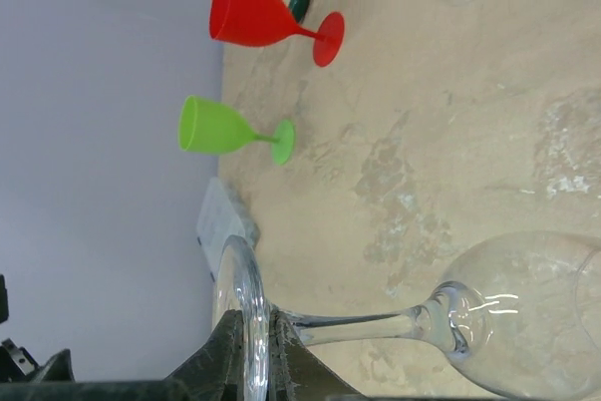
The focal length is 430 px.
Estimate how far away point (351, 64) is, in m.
0.57
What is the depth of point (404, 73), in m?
0.48
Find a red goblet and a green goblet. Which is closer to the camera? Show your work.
Red goblet: at (248, 22), depth ≈ 53.7 cm
Green goblet: at (216, 132), depth ≈ 62.6 cm
Compare the depths: 53.7 < 62.6
Closer: red goblet
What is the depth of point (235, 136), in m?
0.65
